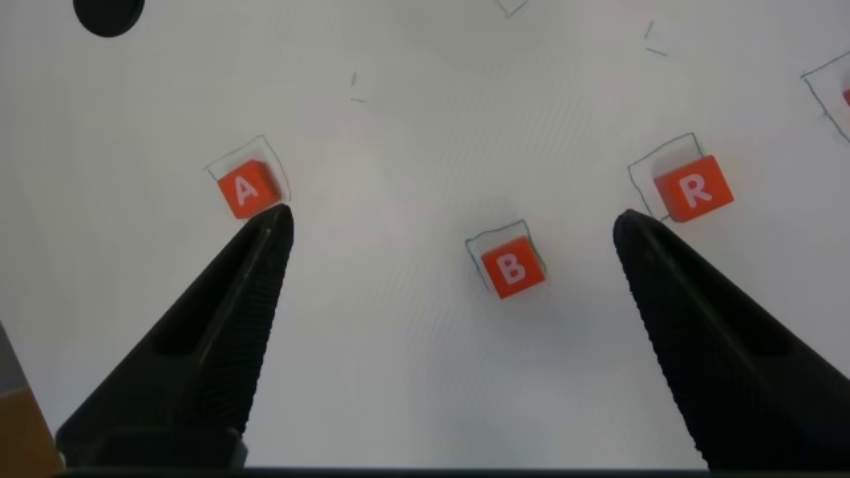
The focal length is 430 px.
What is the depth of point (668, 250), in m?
0.105
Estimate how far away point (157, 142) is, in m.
0.308
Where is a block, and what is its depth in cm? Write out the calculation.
Location: (692, 186)
Edge pixels: (684, 167), (704, 213)
Size in the image = √((704 − 684)² + (213 − 167)²) = 50 px
Physical size ≈ 2.9 cm
Depth = focal length × physical size / size in the image = 430 × 2.9 / 50 = 24.9 cm
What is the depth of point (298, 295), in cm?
29.7
